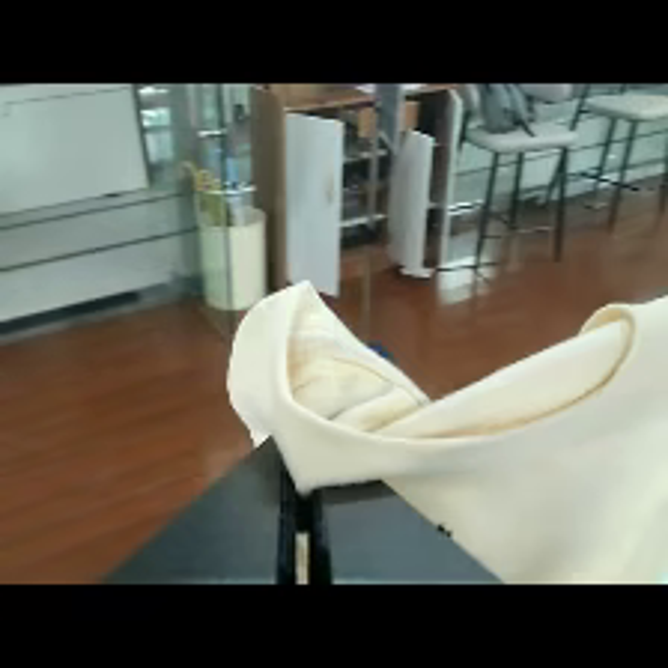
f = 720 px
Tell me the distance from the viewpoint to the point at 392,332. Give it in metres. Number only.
2.934

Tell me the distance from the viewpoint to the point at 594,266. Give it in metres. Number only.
3.449

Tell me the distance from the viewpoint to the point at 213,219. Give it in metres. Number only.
2.961

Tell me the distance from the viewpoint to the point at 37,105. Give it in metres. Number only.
2.629

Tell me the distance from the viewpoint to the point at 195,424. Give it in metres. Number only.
2.382

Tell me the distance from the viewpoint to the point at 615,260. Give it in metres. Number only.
3.497

